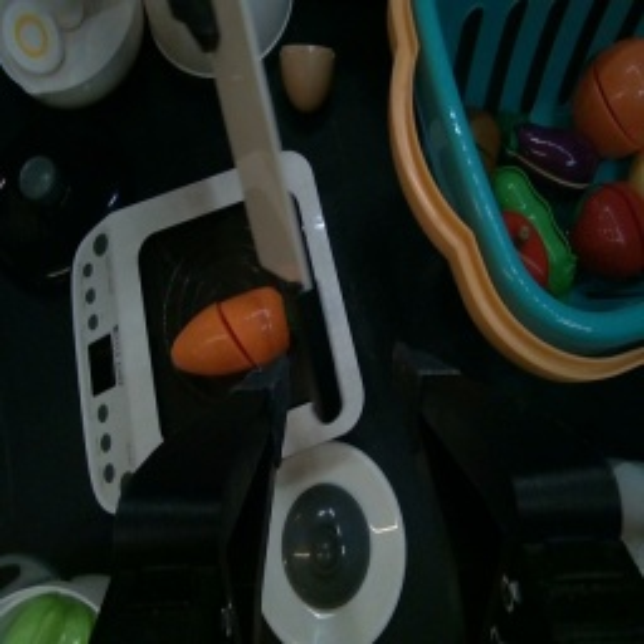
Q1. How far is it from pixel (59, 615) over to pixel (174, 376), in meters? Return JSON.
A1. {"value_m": 0.126}

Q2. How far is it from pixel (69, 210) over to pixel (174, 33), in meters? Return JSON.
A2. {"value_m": 0.147}

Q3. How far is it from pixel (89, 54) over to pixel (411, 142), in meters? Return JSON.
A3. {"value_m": 0.283}

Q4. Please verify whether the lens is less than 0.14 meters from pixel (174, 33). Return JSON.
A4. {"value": false}

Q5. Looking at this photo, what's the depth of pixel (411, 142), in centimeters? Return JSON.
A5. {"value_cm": 20.2}

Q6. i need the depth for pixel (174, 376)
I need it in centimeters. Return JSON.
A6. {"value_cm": 28.4}

